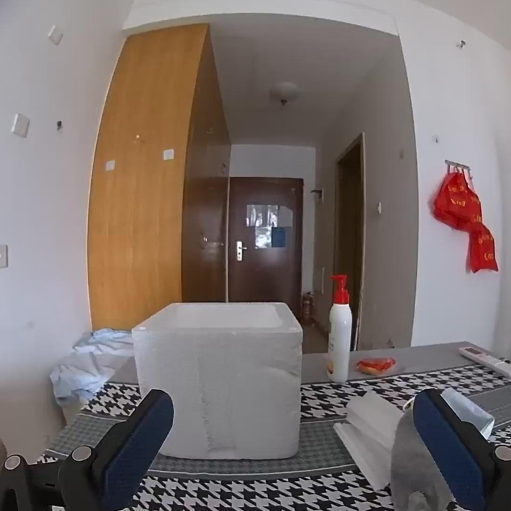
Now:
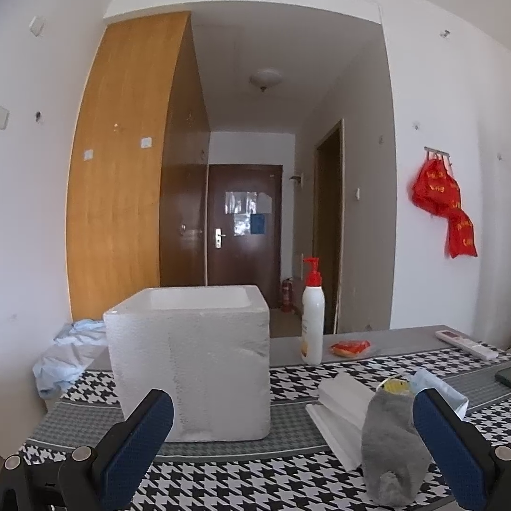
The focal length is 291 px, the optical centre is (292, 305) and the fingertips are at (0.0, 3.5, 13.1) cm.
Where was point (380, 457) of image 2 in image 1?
[408, 477]
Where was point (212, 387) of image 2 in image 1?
[241, 406]
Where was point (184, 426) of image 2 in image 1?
[210, 444]
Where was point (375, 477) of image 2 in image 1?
[404, 497]
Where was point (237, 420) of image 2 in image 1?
[264, 439]
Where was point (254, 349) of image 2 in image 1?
[285, 369]
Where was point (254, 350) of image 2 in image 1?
[286, 370]
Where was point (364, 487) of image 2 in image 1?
[392, 506]
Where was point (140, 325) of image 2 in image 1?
[168, 343]
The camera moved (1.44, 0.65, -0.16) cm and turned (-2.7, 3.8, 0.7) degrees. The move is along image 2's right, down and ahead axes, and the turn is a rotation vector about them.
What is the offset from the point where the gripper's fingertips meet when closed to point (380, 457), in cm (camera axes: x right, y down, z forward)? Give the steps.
In image 1: (408, 477)
Lens distortion: too large to triangulate
Estimated depth ≈ 25.3 cm
Right of the camera ≈ 8.8 cm
Down from the camera ≈ 15.1 cm
Offset = (right, down, depth) - fingertips = (8.8, 15.1, 25.3) - (0.0, 3.5, 13.1) = (8.8, 11.6, 12.2) cm
If I closed now, would that point be between the fingertips? no
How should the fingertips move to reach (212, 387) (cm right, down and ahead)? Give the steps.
In image 1: (241, 406)
Lens distortion: too large to triangulate
Estimated depth ≈ 29.5 cm
Right of the camera ≈ -8.6 cm
Down from the camera ≈ 8.8 cm
Offset = (right, down, depth) - fingertips = (-8.6, 8.8, 29.5) - (0.0, 3.5, 13.1) = (-8.6, 5.3, 16.4) cm
If I closed now, would that point be between the fingertips? no
